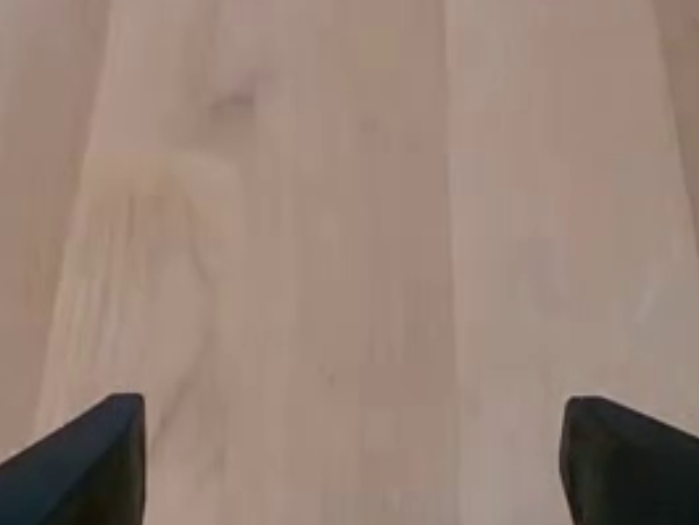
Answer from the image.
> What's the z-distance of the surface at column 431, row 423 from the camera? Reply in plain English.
Judging by eye, the surface at column 431, row 423 is 165 millimeters from the camera.
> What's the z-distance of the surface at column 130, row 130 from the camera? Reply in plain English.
Judging by eye, the surface at column 130, row 130 is 219 millimeters from the camera.
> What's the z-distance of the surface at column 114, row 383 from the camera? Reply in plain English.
Judging by eye, the surface at column 114, row 383 is 185 millimeters from the camera.
